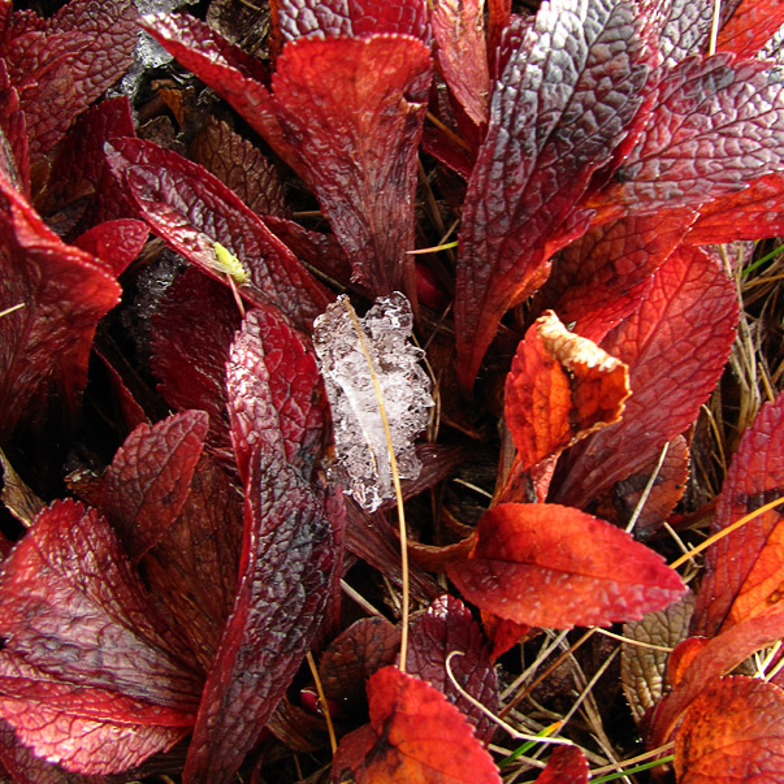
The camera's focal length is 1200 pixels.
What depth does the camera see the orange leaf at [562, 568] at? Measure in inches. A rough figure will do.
~4 in.
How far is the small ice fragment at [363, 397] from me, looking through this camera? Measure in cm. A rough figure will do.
~12 cm.
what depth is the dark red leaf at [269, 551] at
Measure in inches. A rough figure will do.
~4 in.
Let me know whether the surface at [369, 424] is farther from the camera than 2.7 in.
Yes.
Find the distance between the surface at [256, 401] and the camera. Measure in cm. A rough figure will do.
~10 cm.
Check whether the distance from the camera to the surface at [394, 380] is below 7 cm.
No.
